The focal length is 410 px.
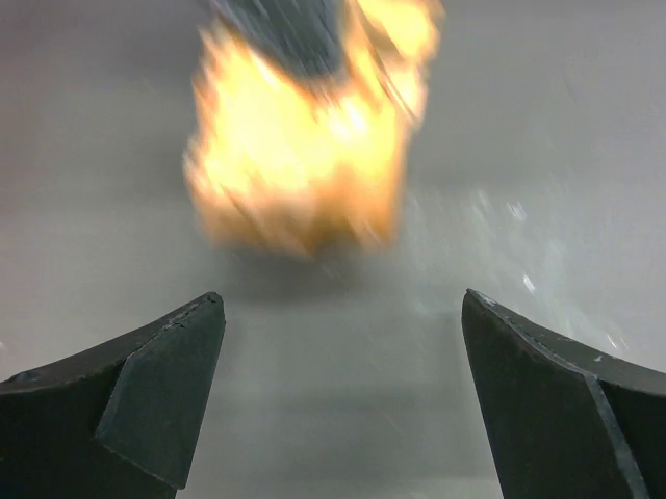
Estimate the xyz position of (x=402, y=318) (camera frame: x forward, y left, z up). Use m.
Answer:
(0.168, -0.026, -0.028)

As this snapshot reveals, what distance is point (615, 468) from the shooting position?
0.215 ft

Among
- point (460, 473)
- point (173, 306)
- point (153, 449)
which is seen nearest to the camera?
point (153, 449)

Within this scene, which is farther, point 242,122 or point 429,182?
point 429,182

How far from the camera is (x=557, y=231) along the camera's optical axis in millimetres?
166

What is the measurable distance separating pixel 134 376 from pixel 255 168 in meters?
0.06

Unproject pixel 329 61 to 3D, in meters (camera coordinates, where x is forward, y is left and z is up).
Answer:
(0.108, 0.002, 0.050)

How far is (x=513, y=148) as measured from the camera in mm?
173

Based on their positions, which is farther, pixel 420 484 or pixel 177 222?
pixel 177 222

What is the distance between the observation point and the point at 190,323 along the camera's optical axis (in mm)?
118

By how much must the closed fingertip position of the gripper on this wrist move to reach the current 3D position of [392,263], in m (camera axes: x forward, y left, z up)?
(0.022, -0.022, 0.014)

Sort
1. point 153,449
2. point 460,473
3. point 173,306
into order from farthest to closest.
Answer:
1. point 173,306
2. point 460,473
3. point 153,449

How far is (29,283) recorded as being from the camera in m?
0.19

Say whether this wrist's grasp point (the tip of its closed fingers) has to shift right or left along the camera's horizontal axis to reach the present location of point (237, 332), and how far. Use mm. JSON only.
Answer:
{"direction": "left", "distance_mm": 44}

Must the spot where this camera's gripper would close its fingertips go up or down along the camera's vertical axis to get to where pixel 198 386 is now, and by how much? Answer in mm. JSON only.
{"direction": "down", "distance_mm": 23}

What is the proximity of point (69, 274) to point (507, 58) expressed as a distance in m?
0.22

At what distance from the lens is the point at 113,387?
7.9 cm

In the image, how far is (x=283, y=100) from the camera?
0.11 metres

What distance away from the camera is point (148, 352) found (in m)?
0.09

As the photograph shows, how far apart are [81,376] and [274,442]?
10.9 centimetres

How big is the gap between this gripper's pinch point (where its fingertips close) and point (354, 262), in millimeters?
28

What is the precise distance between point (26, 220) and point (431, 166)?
7.51 inches

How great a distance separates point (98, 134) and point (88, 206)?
0.04m

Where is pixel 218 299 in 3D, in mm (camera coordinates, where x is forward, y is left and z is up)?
(144, 43, -18)

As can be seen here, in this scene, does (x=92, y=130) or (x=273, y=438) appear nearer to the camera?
(x=273, y=438)

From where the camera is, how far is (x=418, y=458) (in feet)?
0.52
